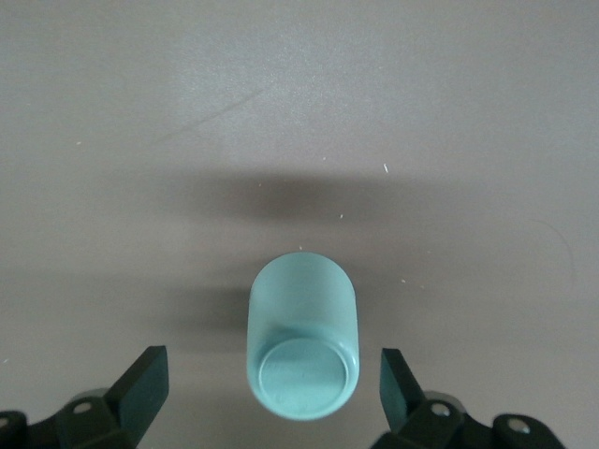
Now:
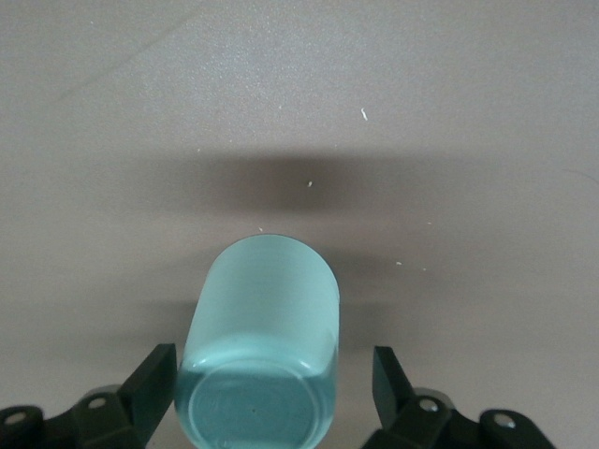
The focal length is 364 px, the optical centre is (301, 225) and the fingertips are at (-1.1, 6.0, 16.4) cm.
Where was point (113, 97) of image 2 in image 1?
[201, 142]
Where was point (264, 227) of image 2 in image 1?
[303, 246]
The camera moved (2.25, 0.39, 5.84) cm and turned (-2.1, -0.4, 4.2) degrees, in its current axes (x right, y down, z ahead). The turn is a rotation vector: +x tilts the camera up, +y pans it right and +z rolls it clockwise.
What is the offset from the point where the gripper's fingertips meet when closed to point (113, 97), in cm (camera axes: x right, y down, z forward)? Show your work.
Same point in image 1: (201, 142)
Lens distortion: small
Without the rotation = (201, 142) rotated by (2.1, 0.4, -4.2) degrees = (197, 136)
Shift in x = 197 - 113 = 84 px
Pixels from centre = 197 - 301 = -104 px
Depth = (focal length * move right - pixels from centre * move ahead) / shift = (364 * 2.25 - (-104) * 5.84) / 84 = (819 - (-607.36)) / 84 = 1426.36 / 84 = 17.0 cm
Right of the camera ≈ -8.9 cm
Down from the camera ≈ -6.1 cm
From the fingertips = (right, down, depth) - fingertips = (-8.9, -6.1, 17.0) - (-1.1, 6.0, 16.4) = (-7.8, -12.1, 0.6) cm
Would closing now pinch that exact spot? no
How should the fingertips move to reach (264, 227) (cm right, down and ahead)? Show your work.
Same point in image 1: (303, 246)
Lens distortion: small
Without the rotation = (303, 246) rotated by (2.1, 0.4, -4.2) degrees = (307, 232)
Shift in x = 307 - 264 = 43 px
Pixels from centre = 307 - 301 = 6 px
Depth = (focal length * move right - pixels from centre * move ahead) / shift = (364 * 2.25 - 6 * 5.84) / 43 = (819 - 35.04) / 43 = 783.96 / 43 = 18.2 cm
Right of the camera = (x - centre x) * depth / focal length = (264 - 301) * 18.2 / 364 = -1.8 cm
Down from the camera = (y - centre y) * depth / focal length = (227 - 225) * 18.2 / 364 = 0.1 cm
From the fingertips = (right, down, depth) - fingertips = (-1.8, 0.1, 18.2) - (-1.1, 6.0, 16.4) = (-0.7, -5.9, 1.8) cm
Would closing now pinch that exact spot? no
